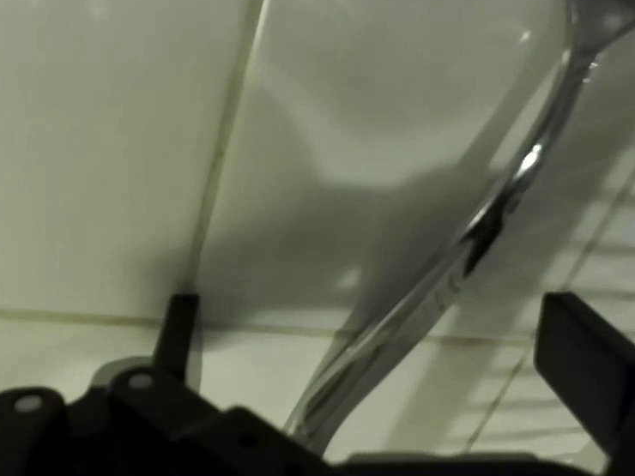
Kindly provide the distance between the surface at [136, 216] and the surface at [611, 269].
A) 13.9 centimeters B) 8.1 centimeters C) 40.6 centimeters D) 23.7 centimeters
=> A
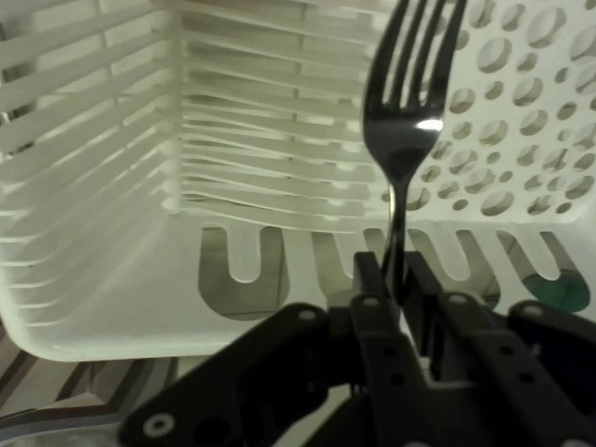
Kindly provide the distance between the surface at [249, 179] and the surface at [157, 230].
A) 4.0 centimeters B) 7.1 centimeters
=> B
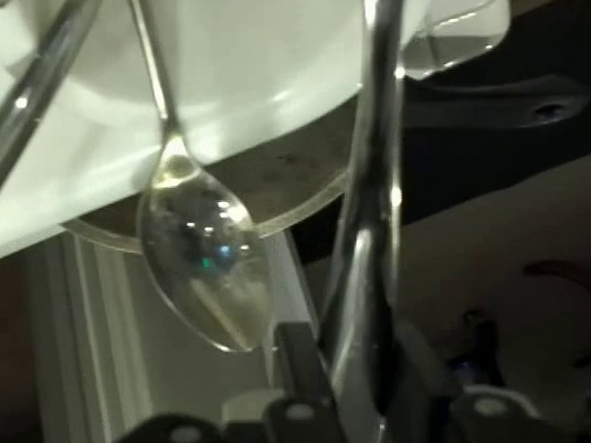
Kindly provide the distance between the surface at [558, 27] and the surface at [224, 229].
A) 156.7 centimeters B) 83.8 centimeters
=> A
